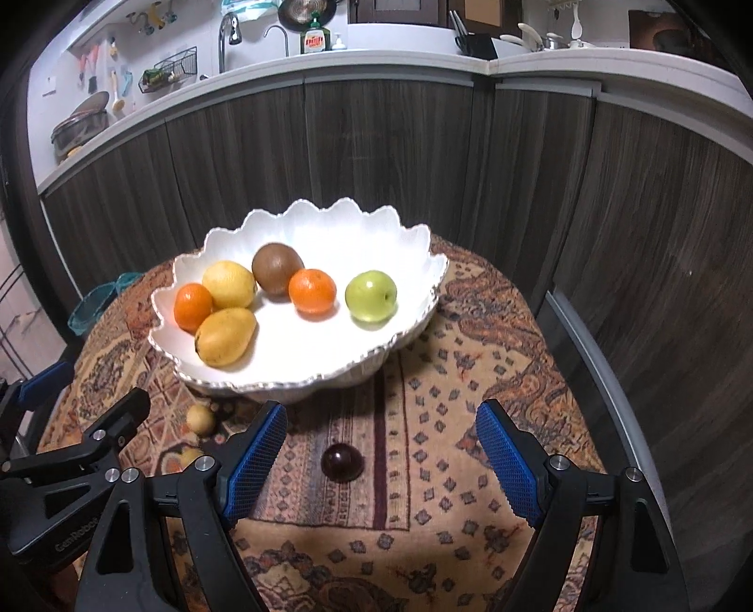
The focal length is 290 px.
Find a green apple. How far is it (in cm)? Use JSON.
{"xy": [372, 292], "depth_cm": 25.3}
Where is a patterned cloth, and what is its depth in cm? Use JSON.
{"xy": [424, 532], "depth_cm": 14.7}
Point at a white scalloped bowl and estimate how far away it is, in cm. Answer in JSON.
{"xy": [294, 358], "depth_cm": 25.1}
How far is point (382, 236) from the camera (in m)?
0.330
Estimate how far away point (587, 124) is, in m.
0.249
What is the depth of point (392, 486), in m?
0.173
